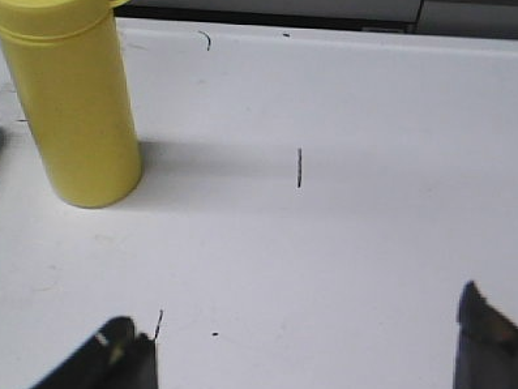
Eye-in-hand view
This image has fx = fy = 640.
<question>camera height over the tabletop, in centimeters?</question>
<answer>35.7</answer>
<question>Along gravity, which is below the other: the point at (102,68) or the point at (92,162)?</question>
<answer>point at (92,162)</answer>
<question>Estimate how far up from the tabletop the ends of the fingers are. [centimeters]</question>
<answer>24.7</answer>
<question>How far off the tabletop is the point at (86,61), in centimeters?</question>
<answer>12.5</answer>
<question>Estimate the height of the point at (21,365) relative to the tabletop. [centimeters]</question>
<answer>0.0</answer>
